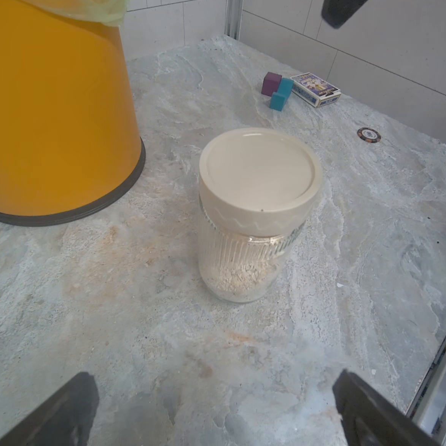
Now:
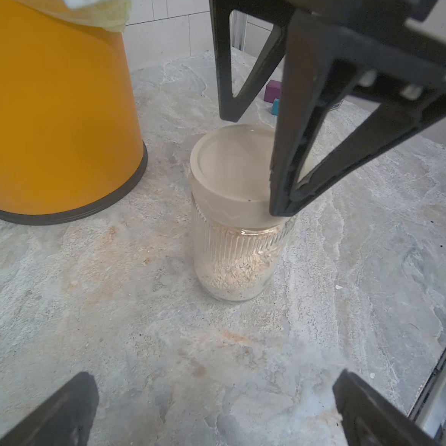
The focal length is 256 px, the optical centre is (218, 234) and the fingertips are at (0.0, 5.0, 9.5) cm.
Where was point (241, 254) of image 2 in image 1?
[248, 258]
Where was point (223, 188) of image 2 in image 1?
[233, 197]
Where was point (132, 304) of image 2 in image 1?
[136, 306]
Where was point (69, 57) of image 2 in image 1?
[67, 54]
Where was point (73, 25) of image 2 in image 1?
[71, 20]
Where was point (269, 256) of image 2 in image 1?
[276, 261]
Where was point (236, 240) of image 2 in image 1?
[244, 246]
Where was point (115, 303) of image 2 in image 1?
[119, 306]
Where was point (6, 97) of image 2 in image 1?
[1, 97]
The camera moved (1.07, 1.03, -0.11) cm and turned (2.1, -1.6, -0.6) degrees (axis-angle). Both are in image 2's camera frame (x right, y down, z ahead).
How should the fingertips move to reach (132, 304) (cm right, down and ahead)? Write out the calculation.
Match in image 1: (136, 306)
Lens distortion: small
Without the rotation = (136, 306) rotated by (-2.1, 1.6, 0.6) degrees = (142, 315)
Disparity in y = 315 - 304 = 11 px
Pixels from centre = 315 - 234 = 81 px
Depth = (focal length * move down - pixels from centre * move ahead) / disparity = (256 * 1.03 - 81 * (-0.11)) / 11 = (263.68 - (-8.91)) / 11 = 272.59 / 11 = 24.8 cm
Right of the camera ~ -8.3 cm
Down from the camera ~ 6.3 cm
Offset = (right, down, depth) - fingertips = (-8.3, 6.3, 24.8) - (0.0, 5.0, 9.5) = (-8.3, 1.3, 15.3) cm
Is that point where the fingertips would close? no
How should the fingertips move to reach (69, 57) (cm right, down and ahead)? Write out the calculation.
Match in image 1: (67, 54)
Lens distortion: small, but non-square pixels can throw off triangulation
Depth ~ 21.9 cm
Right of the camera ~ -12.7 cm
Down from the camera ~ -14.2 cm
Offset = (right, down, depth) - fingertips = (-12.7, -14.2, 21.9) - (0.0, 5.0, 9.5) = (-12.7, -19.2, 12.4) cm
Is that point where the fingertips would close? no
